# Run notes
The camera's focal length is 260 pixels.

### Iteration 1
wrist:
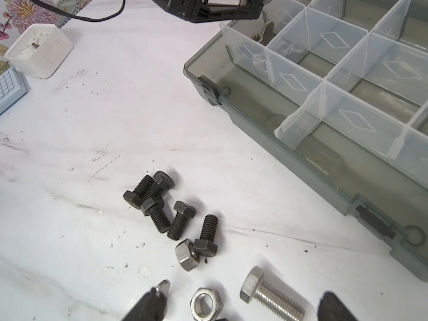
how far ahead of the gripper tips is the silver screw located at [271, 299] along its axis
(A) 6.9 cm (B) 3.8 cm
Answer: A
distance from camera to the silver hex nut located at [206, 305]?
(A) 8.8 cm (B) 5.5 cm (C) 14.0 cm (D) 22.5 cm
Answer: D

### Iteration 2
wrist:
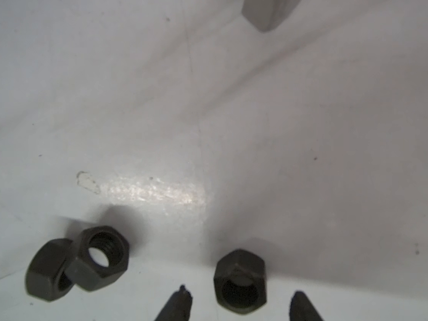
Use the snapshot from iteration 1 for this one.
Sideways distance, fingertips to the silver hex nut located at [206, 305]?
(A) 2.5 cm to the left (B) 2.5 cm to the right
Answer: A
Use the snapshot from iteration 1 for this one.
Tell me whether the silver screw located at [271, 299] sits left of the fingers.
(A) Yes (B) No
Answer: B
